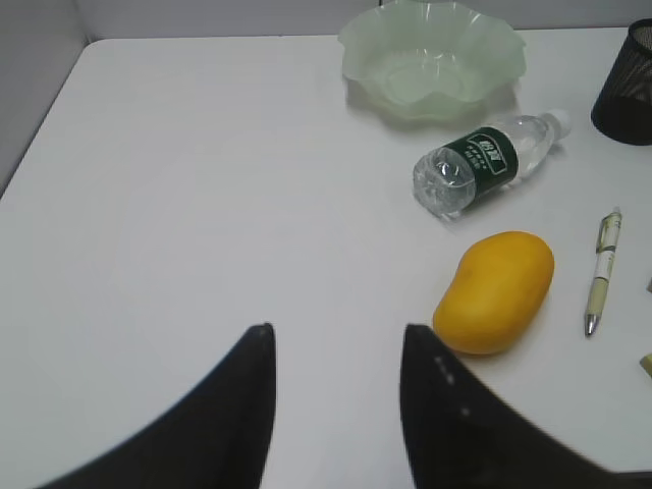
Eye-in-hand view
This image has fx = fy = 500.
gap fingertips the mango (millimetres)	250
the pen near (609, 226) horizontal side vs hand	right
the bottle horizontal offset from tool tip (millimetres; count right as positive)	+150
